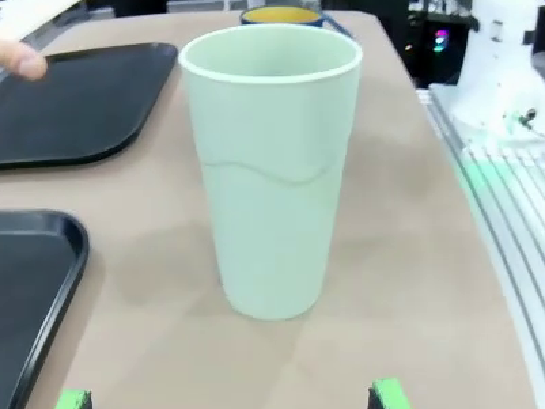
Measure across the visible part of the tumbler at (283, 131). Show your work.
Actual size ≈ 16.7 cm
Endpoints: (264, 25), (315, 302)
Size in pixels = √((315 - 264)² + (302 - 25)²) = 282 px
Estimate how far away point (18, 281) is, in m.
0.337
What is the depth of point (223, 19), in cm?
82.8
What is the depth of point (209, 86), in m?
0.203
